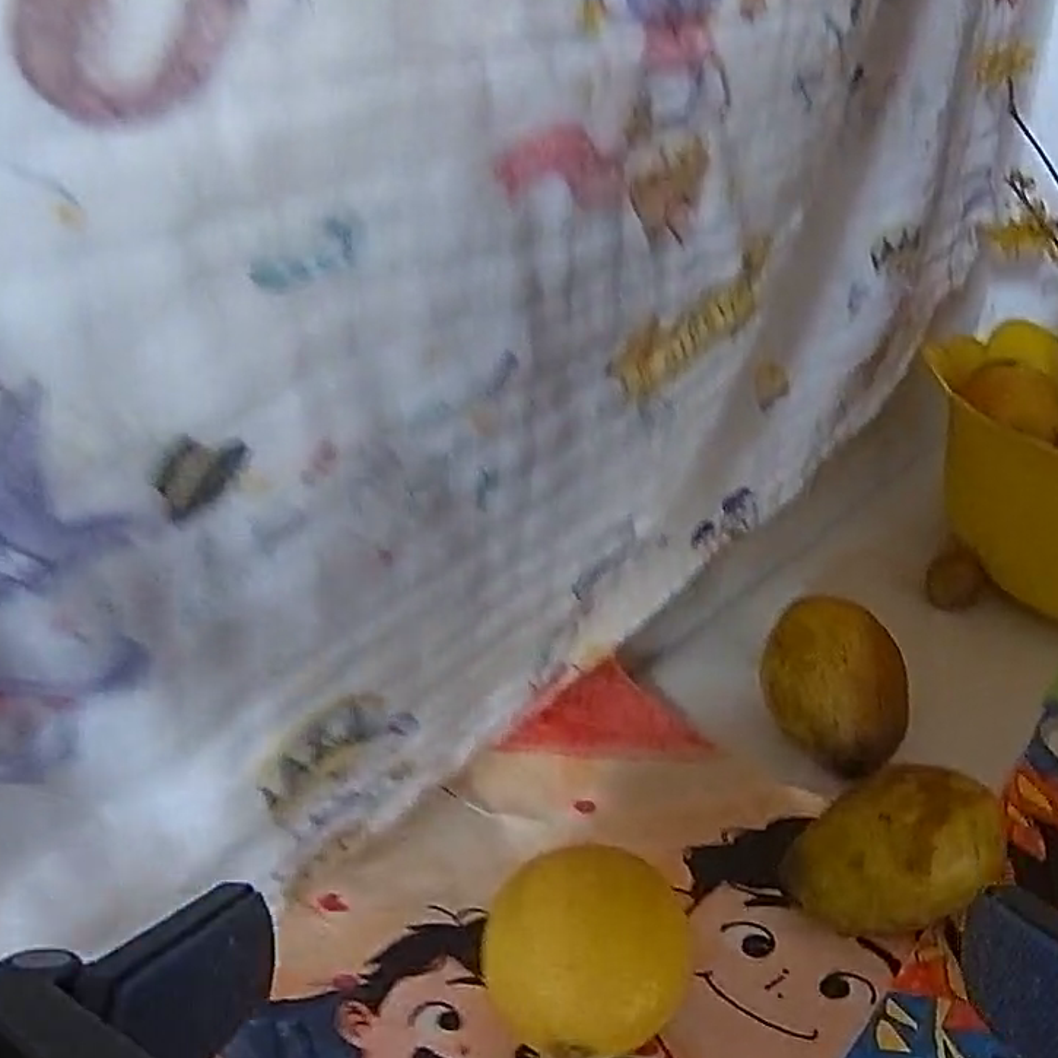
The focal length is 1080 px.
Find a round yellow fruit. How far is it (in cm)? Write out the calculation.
Pixel: (588, 933)
Edges: (482, 962), (687, 944)
Size in the image = sqrt((687 - 482)^2 + (962 - 944)^2) = 206 px
Real size ≈ 5.3 cm
Distance = focal length * real size / size in the image = 1080 * 5.3 / 206 = 27.8 cm
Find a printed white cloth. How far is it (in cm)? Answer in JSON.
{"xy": [158, 202], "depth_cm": 13.5}
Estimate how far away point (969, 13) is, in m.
0.36
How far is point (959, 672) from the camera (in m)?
0.46
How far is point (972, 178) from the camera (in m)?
0.44
